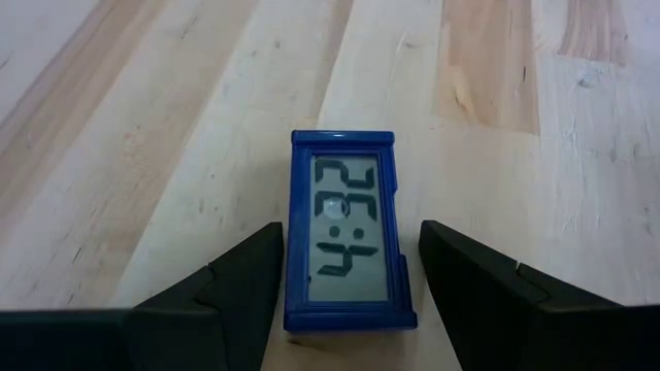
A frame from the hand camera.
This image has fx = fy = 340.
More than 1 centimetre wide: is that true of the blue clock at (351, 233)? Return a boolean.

True

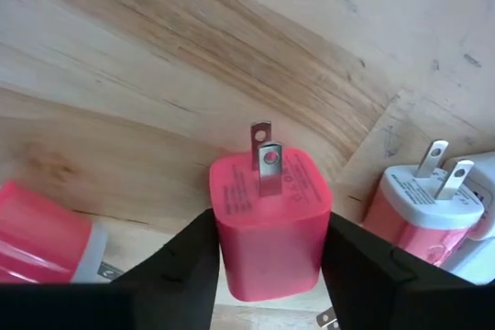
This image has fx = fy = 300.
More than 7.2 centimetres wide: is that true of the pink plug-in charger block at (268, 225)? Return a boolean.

False

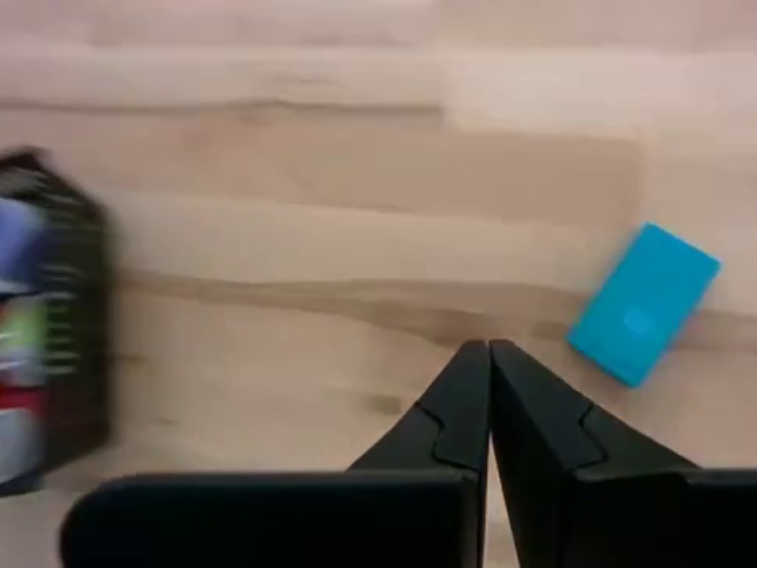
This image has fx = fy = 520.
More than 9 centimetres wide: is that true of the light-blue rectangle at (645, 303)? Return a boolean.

False

